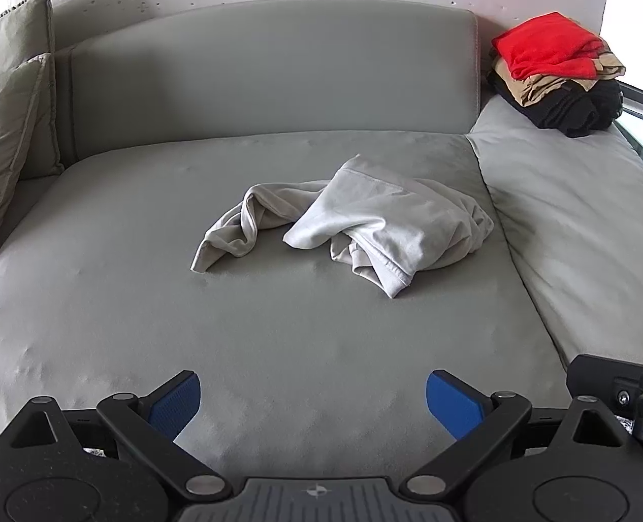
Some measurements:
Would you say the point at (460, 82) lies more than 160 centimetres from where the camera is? No.
